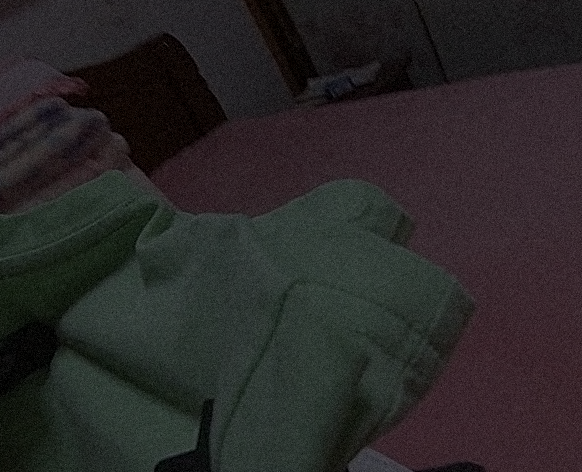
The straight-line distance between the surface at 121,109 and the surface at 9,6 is 0.50 m.
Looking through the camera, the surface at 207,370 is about 0.13 m away.
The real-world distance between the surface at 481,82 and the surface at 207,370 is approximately 1.19 m.
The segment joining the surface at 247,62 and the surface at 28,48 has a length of 0.95 m.
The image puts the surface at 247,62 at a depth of 2.05 m.
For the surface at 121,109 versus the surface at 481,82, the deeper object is the surface at 121,109.
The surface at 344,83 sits 1.71 m from the camera.
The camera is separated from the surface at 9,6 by 1.28 m.
